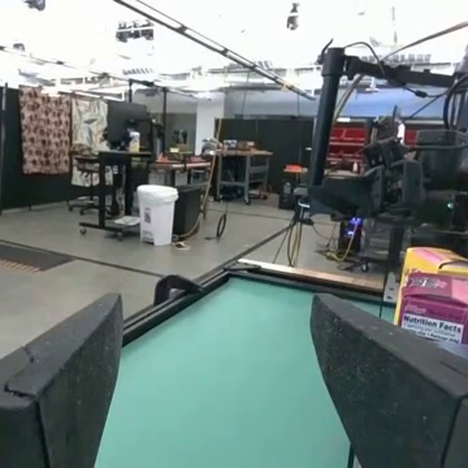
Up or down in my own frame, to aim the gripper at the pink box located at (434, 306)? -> down
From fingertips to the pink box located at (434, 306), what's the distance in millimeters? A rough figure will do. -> 224
